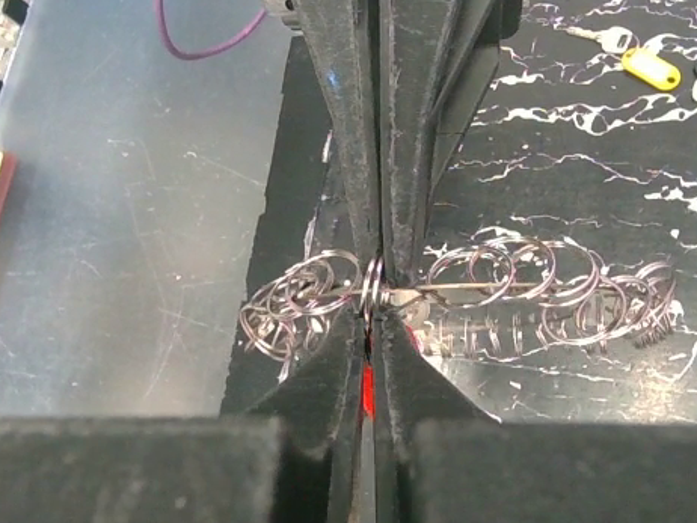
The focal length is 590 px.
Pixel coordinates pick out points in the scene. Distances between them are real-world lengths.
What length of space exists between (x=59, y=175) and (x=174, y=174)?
148 millimetres

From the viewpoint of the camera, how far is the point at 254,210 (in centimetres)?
55.4

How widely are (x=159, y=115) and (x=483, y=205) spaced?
357 mm

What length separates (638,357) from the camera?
16.38 inches

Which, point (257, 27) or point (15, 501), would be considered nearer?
point (15, 501)

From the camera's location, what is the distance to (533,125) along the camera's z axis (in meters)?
0.485

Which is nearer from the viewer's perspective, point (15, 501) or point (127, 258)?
point (15, 501)

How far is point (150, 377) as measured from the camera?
54.7cm

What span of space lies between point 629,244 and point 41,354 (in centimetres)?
54.8

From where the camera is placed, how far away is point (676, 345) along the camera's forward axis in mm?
410

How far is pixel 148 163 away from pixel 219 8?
18.7 centimetres

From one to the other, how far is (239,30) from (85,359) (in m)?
0.364

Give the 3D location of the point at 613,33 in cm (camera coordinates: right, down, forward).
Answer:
(22.3, -19.2, 48.0)

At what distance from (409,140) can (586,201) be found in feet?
1.228

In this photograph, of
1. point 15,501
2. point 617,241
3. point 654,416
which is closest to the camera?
point 15,501

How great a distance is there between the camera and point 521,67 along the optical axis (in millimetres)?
500

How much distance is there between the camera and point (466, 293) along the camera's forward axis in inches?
18.50

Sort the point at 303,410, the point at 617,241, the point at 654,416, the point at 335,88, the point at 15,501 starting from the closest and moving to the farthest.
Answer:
the point at 15,501 < the point at 303,410 < the point at 335,88 < the point at 654,416 < the point at 617,241

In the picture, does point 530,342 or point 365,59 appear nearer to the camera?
point 365,59

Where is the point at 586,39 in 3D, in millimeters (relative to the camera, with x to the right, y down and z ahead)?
(203, -189, 487)

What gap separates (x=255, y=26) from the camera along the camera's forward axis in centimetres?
61.1

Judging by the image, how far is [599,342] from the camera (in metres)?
0.422

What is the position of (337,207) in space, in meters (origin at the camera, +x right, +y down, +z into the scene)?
(-0.010, -0.048, 0.527)
